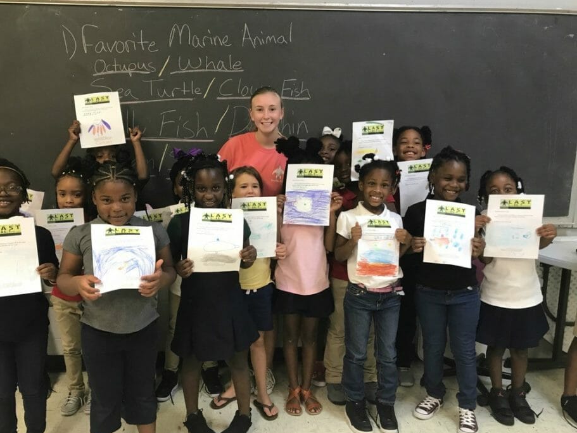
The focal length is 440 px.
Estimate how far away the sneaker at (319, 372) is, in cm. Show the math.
Edge pixels: (318, 361), (318, 387)
Physical size across the line of sight ≈ 15.9 cm
Size in pixels = 387 - 361 = 26 px
Distance from the camera = focal length * physical size / size in pixels = 440 * 15.9 / 26 = 269.1 cm
